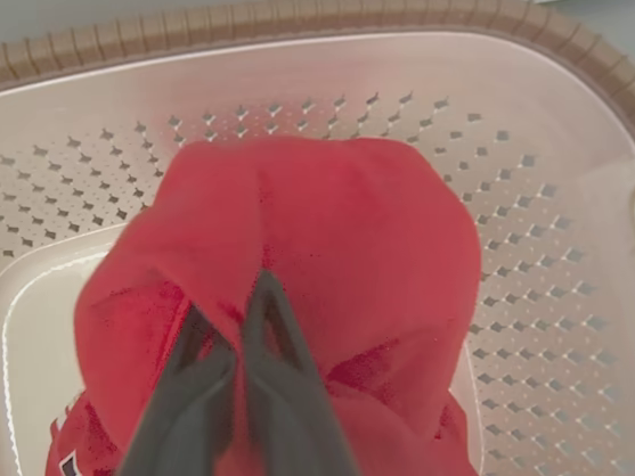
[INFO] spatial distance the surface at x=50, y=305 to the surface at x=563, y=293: 0.253 m
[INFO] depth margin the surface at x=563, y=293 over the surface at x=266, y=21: 0.087 m
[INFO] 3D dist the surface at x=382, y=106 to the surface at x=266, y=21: 0.068 m
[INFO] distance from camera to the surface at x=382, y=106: 0.221 m
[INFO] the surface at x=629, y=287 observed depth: 0.218 m
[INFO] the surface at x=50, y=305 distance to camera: 0.291 m
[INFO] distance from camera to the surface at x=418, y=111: 0.227 m
